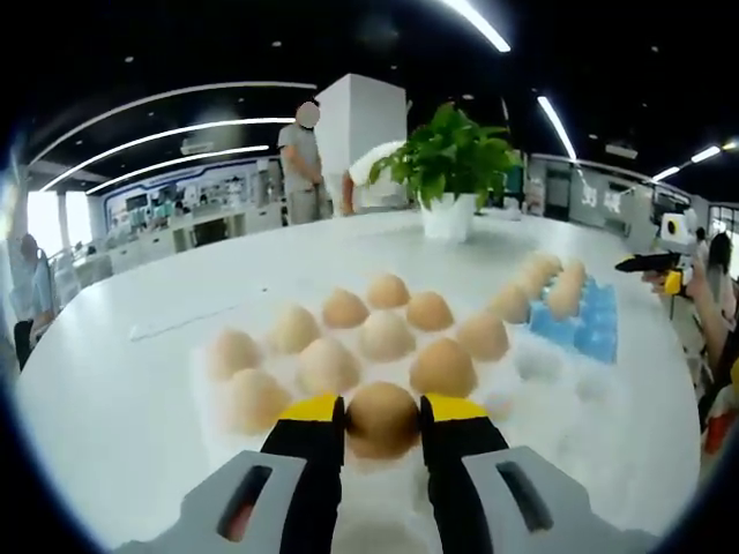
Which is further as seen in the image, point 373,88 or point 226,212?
point 373,88

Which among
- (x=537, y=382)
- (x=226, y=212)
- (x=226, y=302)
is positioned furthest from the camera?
(x=226, y=212)

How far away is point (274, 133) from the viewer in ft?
14.81

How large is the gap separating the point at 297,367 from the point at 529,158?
21.192 feet

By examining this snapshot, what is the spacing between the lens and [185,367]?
0.591ft

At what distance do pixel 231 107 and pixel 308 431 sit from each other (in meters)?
4.71

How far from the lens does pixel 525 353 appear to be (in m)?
0.15

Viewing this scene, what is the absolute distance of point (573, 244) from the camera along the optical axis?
64.0cm

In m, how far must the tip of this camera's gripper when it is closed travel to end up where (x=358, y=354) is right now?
0.04

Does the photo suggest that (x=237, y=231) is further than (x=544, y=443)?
Yes

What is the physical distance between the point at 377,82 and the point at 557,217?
4.75m

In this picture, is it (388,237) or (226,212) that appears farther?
(226,212)

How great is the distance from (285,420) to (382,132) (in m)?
3.75

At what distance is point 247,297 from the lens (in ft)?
1.08

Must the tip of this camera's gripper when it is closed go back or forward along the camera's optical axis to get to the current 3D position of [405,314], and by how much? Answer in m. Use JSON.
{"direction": "forward", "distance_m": 0.086}

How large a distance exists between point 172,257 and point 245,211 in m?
1.85

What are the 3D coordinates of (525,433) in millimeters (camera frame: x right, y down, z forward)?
(81, 83, 96)

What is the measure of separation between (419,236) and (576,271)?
0.47 m

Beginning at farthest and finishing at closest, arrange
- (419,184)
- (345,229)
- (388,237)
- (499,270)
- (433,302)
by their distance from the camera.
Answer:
1. (345,229)
2. (388,237)
3. (419,184)
4. (499,270)
5. (433,302)

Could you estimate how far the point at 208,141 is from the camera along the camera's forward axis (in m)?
3.86

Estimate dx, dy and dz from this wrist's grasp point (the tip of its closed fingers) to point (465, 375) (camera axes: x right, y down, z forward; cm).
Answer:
(5.4, 0.5, 0.6)

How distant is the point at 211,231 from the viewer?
266.8cm

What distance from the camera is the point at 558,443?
8.3 centimetres

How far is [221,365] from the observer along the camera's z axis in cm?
13.1

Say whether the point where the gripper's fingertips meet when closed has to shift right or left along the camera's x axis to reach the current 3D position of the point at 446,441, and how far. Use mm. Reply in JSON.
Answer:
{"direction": "right", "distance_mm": 25}

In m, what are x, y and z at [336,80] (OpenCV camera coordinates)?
(-0.602, -2.945, 2.661)

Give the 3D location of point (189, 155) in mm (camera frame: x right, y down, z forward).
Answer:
(-4230, -2838, 3750)
